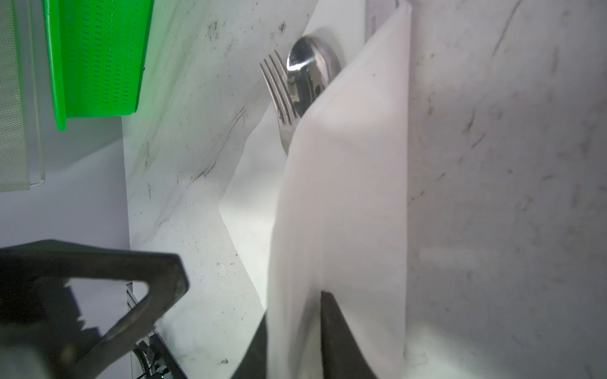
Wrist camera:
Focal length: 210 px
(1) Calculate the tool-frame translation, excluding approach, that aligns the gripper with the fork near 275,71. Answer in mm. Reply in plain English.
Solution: To center the fork near 275,71 on the tool axis, the gripper moves 15 mm left and 86 mm up.
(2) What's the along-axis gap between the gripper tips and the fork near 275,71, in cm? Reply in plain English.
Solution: The approach-axis offset between the TCP and the fork near 275,71 is 10.6 cm.
